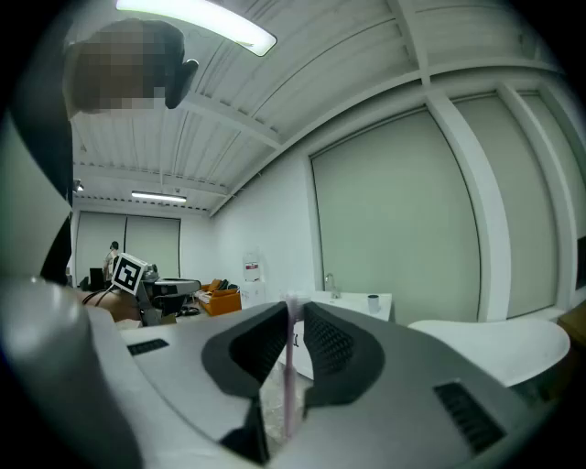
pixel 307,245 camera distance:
158.9 centimeters
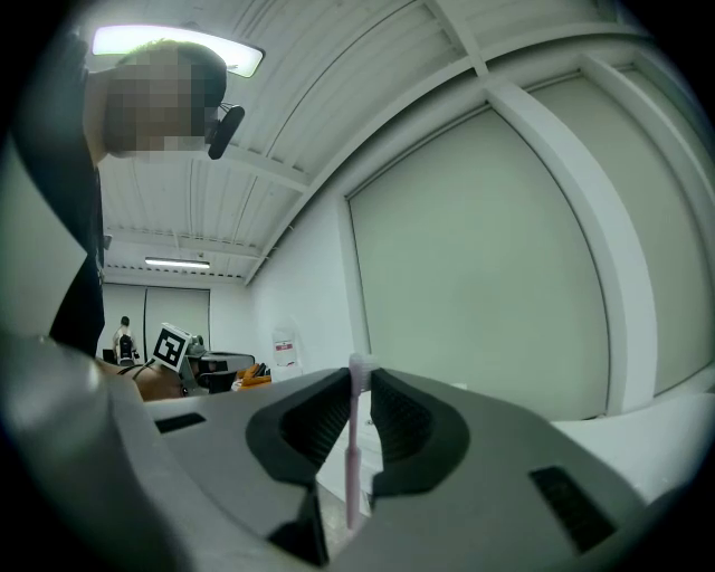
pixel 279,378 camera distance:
169.7 centimeters
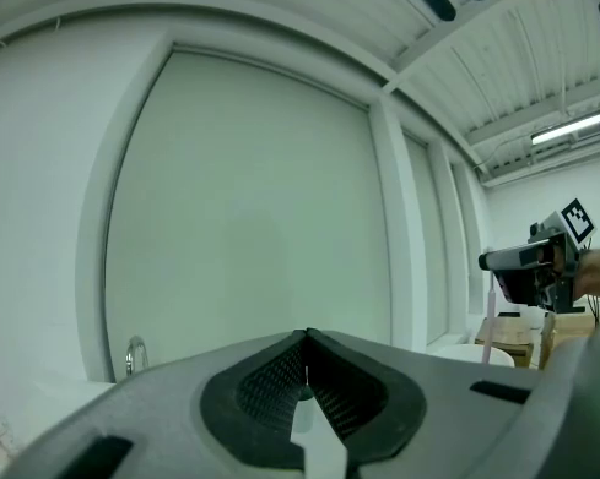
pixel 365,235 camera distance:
113.6 centimeters
